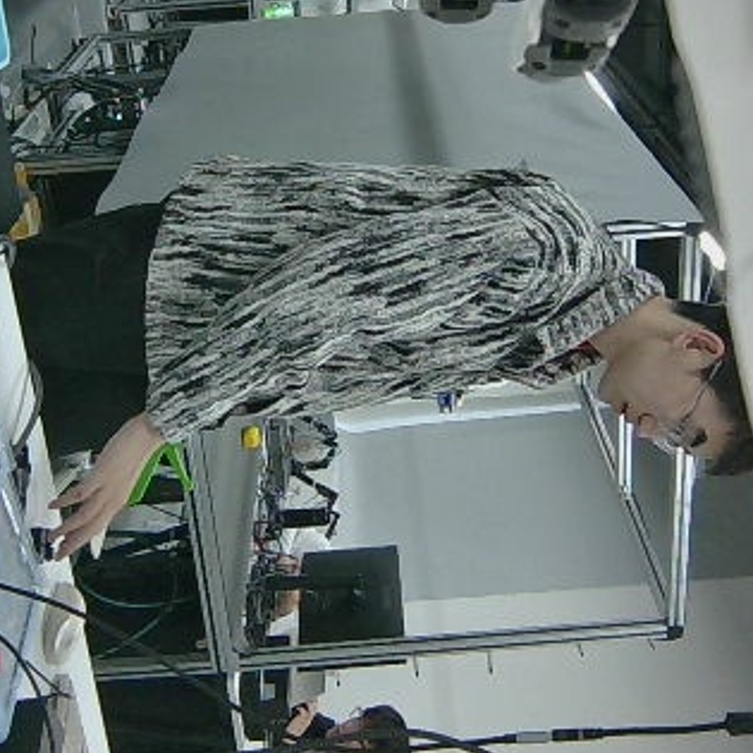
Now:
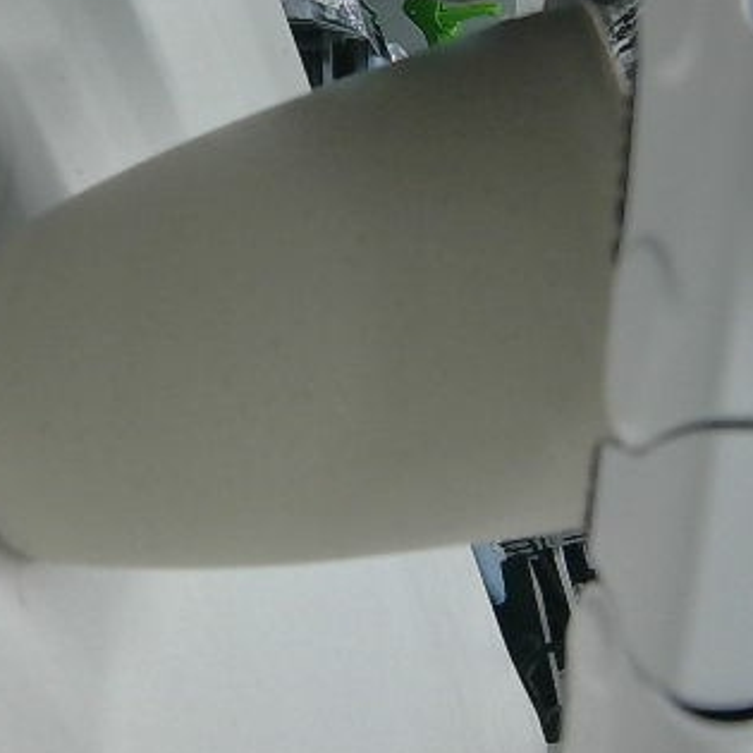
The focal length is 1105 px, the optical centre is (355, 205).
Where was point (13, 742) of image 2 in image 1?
out of view
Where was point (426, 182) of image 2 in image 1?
out of view
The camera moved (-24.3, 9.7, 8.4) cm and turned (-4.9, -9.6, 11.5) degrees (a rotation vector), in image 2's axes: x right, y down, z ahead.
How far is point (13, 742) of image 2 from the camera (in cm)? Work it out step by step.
Same point in image 1: out of view, so can't triangulate
Estimated depth: about 16.1 cm
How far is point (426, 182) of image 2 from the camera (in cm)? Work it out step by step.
Same point in image 1: out of view, so can't triangulate
Estimated depth: about 13.5 cm
